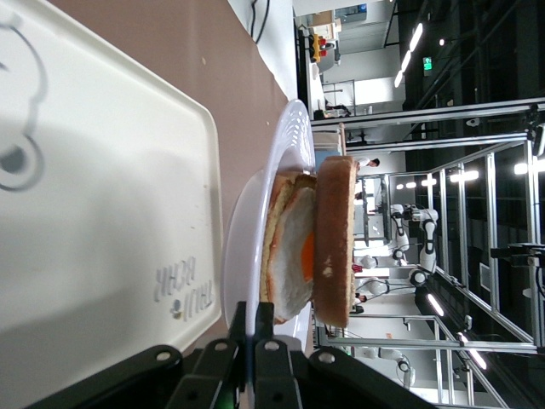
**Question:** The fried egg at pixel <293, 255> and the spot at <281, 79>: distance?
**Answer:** About 93.4cm.

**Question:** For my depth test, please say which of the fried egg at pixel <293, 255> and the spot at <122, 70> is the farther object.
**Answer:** The spot at <122, 70>.

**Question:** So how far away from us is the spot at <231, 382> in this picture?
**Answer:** About 10.8cm.

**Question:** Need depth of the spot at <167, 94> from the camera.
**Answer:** About 33.7cm.

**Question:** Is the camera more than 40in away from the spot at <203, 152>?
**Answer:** No.

